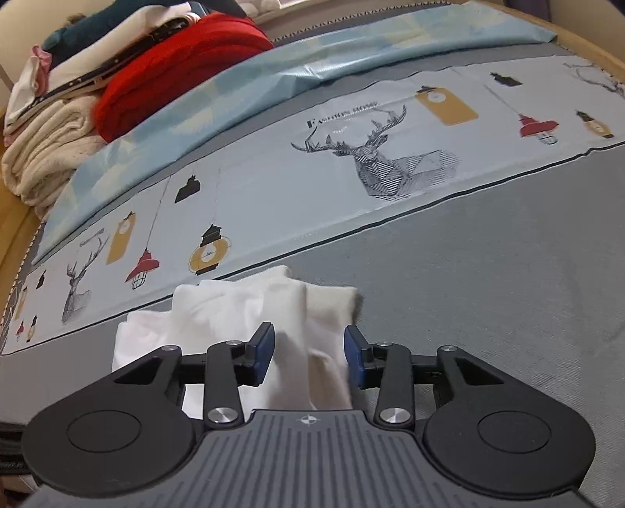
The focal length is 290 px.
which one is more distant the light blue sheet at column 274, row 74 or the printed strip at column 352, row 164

the light blue sheet

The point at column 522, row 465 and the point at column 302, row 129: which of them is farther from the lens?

the point at column 302, row 129

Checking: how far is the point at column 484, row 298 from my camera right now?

approximately 0.211 m

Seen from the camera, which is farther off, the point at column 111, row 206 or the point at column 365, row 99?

the point at column 111, row 206

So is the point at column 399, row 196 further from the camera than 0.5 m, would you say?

no

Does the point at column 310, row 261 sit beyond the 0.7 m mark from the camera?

no

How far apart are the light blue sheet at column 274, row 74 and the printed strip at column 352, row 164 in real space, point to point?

approximately 0.408 m

